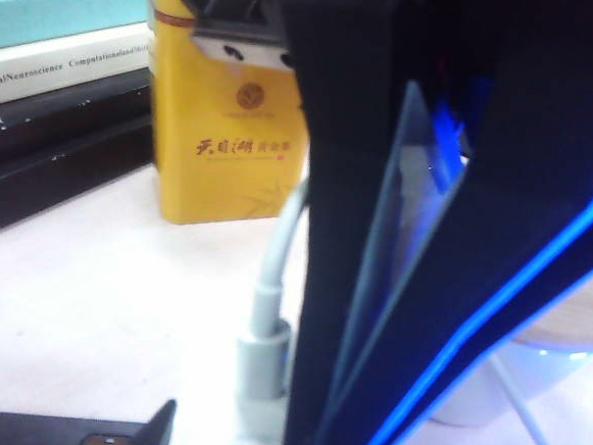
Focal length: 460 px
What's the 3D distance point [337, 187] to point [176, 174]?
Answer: approx 7.7 inches
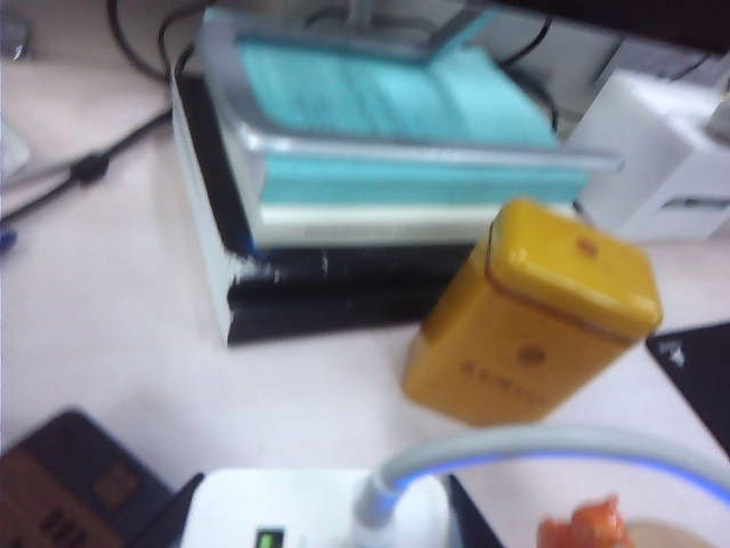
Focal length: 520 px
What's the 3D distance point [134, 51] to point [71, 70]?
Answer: approx 2.1 inches
